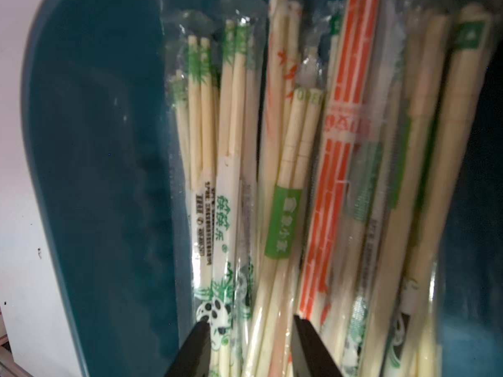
Fingers up or down in cam image for the paired disposable chopsticks located at (300, 143) ... up
the paired disposable chopsticks located at (300, 143) offset from gripper (L/R) ... 1.5 centimetres right
gripper advance needed to reach the paired disposable chopsticks located at (300, 143) ... 3.6 centimetres
